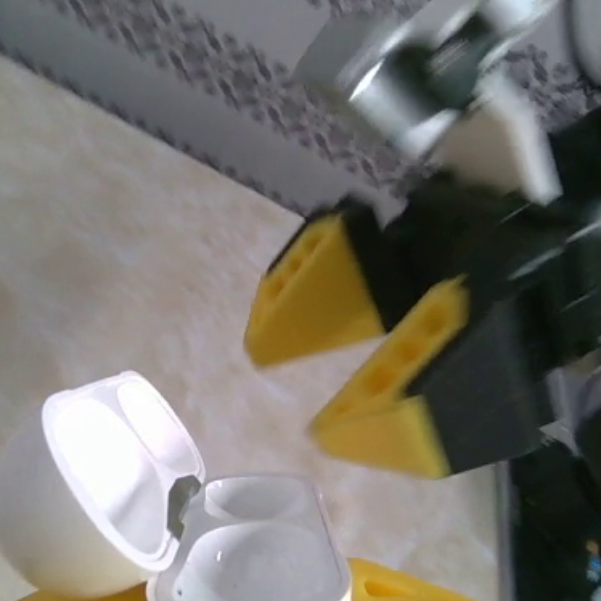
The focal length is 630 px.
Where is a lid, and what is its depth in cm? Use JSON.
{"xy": [126, 457], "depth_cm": 7.7}
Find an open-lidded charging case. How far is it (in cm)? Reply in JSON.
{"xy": [58, 519], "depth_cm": 5.9}
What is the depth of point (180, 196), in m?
0.62
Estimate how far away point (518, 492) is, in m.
0.55
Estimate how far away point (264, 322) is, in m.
0.25
